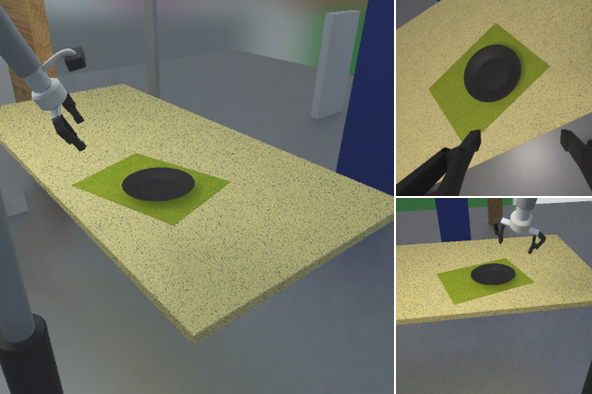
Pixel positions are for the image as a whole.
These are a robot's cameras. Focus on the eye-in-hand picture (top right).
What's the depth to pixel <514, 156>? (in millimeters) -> It's about 1080 millimeters away.
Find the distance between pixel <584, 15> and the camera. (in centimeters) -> It's about 37.8 centimeters away.
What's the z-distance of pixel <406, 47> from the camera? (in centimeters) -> It's about 68.6 centimeters away.
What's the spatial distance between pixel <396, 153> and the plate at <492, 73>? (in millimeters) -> The distance is about 477 millimeters.
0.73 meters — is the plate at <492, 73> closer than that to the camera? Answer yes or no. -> Yes
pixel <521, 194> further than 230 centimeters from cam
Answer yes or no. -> No
